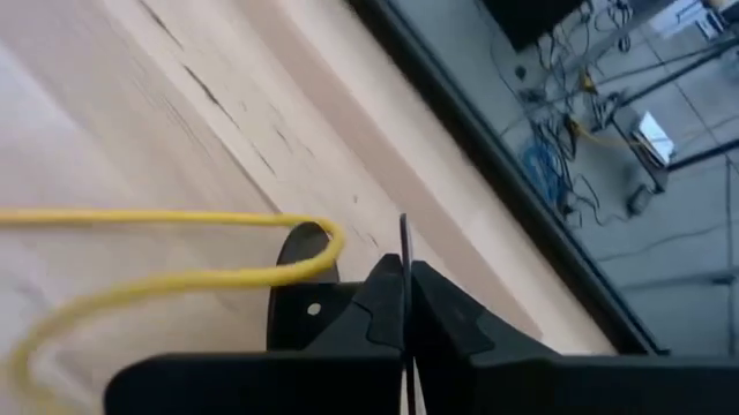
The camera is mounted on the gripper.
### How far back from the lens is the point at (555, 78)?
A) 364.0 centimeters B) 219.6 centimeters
B

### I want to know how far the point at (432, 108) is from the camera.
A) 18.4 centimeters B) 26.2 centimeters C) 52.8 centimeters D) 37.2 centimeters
B

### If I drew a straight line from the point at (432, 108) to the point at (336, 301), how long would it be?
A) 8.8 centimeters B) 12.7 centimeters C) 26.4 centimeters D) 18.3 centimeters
D

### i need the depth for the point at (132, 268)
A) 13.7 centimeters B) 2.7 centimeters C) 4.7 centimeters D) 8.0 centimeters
A

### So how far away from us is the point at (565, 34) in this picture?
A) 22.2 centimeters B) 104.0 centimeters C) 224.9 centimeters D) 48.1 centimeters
C

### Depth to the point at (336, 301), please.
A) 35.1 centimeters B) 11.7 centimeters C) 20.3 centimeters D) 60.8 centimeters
B

